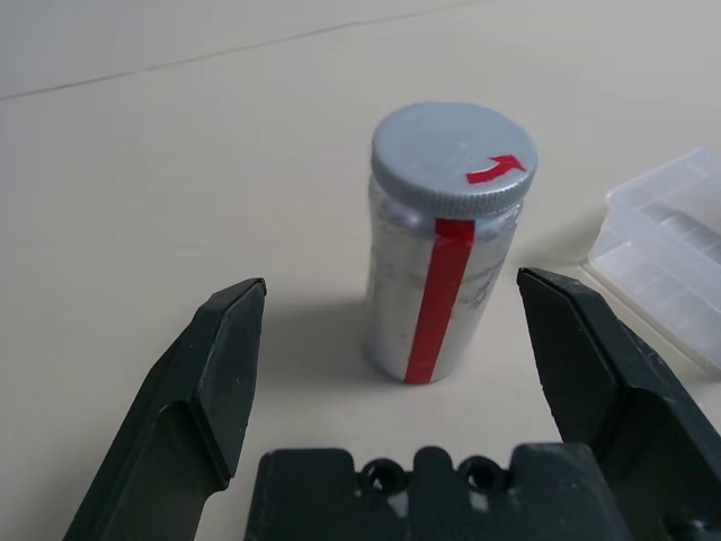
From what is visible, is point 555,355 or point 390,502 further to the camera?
point 555,355

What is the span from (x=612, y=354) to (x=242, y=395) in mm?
77

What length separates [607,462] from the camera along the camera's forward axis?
8.6 centimetres

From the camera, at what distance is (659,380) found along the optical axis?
0.078 metres

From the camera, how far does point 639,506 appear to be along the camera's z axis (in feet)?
0.254

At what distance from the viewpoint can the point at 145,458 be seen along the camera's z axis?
2.78 inches

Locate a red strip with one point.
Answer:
(438, 295)

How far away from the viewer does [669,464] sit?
7.2cm

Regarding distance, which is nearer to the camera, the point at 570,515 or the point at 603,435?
the point at 570,515

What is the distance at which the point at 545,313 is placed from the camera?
11.0 cm

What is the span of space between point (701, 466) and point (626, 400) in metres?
0.015

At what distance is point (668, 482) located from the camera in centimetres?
7.2

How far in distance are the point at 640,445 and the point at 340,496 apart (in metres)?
0.056

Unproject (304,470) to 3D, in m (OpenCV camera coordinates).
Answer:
(-0.008, 0.028, 0.064)

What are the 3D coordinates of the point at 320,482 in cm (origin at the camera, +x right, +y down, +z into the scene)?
(-0.6, 2.9, 6.2)

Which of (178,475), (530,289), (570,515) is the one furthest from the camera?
(530,289)

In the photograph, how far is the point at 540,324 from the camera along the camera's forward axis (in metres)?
0.113
